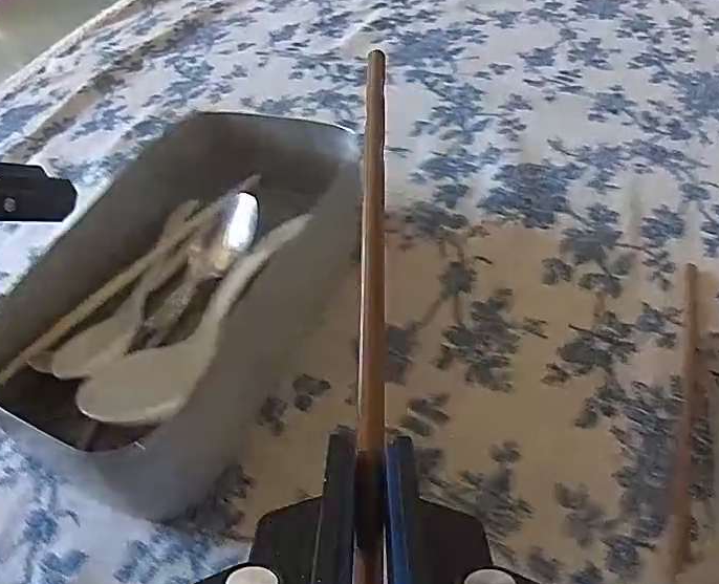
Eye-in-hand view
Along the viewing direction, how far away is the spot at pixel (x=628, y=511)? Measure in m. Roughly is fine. Looks like 0.22 metres.
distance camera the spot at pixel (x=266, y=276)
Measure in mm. 254 millimetres from the camera.
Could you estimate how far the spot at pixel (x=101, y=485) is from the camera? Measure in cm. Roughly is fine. It's 23 centimetres away.
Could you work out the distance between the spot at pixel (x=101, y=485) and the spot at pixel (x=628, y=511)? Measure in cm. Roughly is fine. It's about 20 centimetres.
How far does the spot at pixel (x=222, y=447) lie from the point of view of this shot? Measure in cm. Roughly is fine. Its depth is about 25 centimetres.
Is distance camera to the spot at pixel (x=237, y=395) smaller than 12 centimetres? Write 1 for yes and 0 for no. 0
